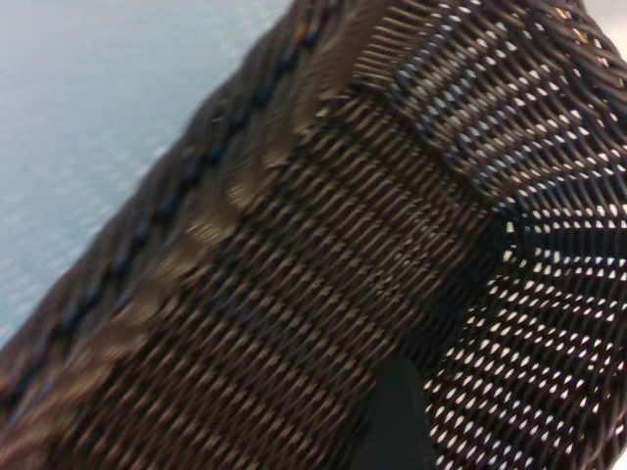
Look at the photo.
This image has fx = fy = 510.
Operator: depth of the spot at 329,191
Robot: 28.1 cm or so.
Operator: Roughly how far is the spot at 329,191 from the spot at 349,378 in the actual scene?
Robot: 10.5 cm
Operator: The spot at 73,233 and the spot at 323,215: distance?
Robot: The distance is about 12.4 cm.
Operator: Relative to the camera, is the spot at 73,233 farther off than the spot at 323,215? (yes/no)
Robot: no
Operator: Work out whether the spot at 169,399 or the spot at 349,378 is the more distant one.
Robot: The spot at 349,378, it's more distant.
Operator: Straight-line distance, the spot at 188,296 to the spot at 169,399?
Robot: My estimate is 5.0 cm.
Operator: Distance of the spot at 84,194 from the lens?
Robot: Its depth is about 23.4 cm.
